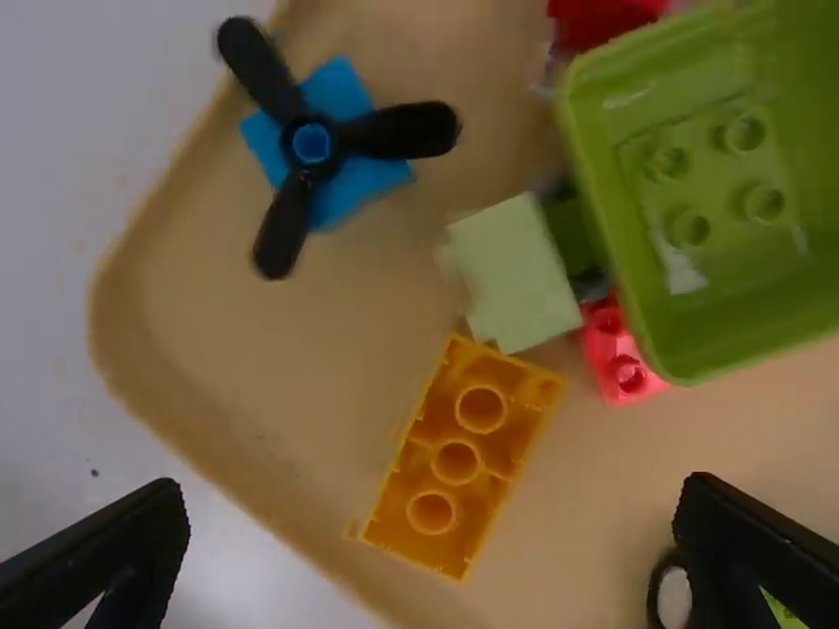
Operator: how far is the small yellow block near (x=488, y=402) off the gripper centerline, left or right?
Robot: right 1.5 centimeters
Operator: Lining up with the light green block near (x=502, y=252) — what's the left/right and up/down move for the gripper?
Robot: right 1.6 centimeters / up 3.5 centimeters
